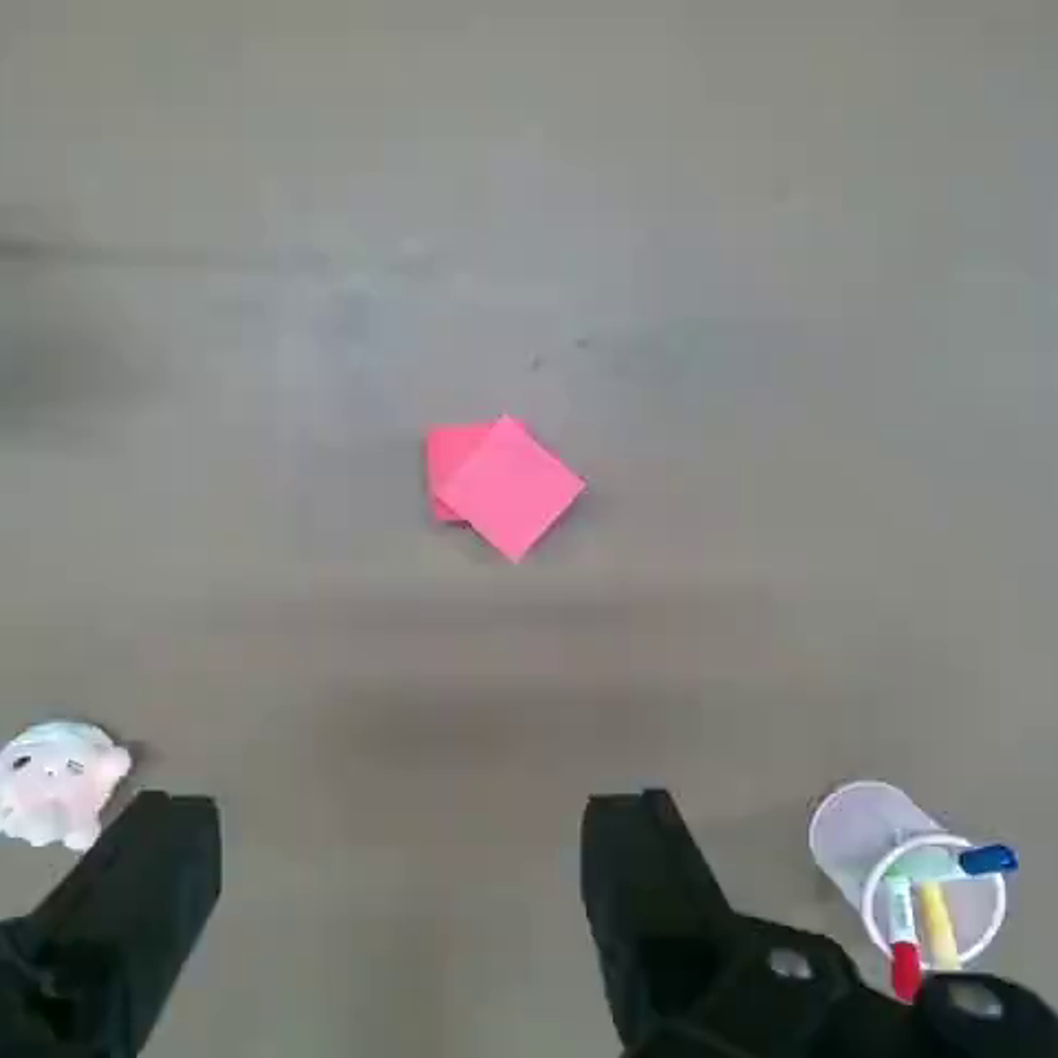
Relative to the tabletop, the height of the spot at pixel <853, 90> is 0.0cm.
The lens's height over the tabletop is 59.5cm.
